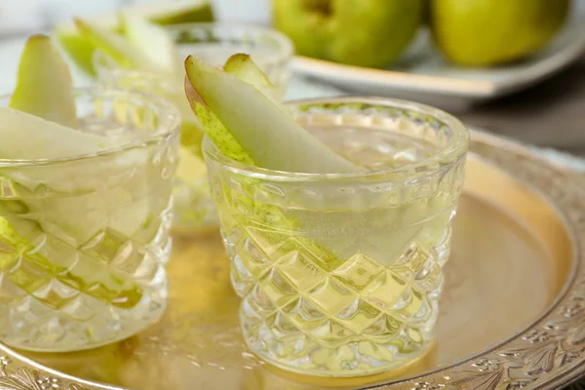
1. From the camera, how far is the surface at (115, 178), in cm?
36.5 centimeters.
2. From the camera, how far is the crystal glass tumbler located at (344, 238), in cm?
34.2 centimeters.
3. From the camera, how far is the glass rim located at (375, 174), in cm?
33.2 centimeters.
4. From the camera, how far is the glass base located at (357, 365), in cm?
36.0 centimeters.
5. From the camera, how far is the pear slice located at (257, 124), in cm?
34.1 centimeters.
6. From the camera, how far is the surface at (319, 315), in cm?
35.7 centimeters.
